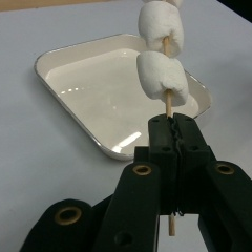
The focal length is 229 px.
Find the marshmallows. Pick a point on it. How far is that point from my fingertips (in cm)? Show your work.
Where the fingertips would meet: at (167, 141), depth: about 11.4 cm
Marshmallows: at (162, 75), depth: about 8.7 cm
Forward = object depth - fingertip depth = 8.7 - 11.4 = -2.7 cm
Right of the fingertips: about -0.4 cm
Down from the fingertips: about -2.7 cm
Straight-line distance = sqrt(forward^2 + right^2 + down^2) = sqrt((-2.7)^2 + (-0.4)^2 + (-2.7)^2) = 3.8 cm
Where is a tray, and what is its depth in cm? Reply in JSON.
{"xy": [83, 89], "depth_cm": 24.1}
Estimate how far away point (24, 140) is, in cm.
19.0
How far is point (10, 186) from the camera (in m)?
0.16
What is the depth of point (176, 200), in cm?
8.3
